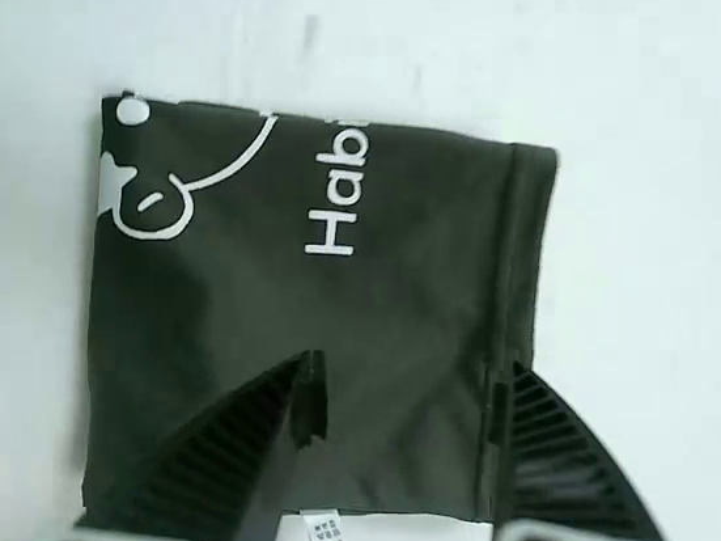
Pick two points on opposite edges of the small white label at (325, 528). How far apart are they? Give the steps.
Physical size ≈ 1.2 cm
Opposite edges: (309, 534), (340, 524)
Size in pixels = sqrt((340 - 309)^2 + (534 - 524)^2) = 33 px
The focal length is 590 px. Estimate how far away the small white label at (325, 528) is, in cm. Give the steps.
Distance = focal length * physical size / size in pixels = 590 * 1.2 / 33 = 21.5 cm
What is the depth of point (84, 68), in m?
0.224
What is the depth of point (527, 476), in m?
0.093
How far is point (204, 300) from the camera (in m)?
0.206
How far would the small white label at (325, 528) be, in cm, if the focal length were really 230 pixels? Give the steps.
Distance = focal length * physical size / size in pixels = 230 * 1.2 / 33 = 8.4 cm
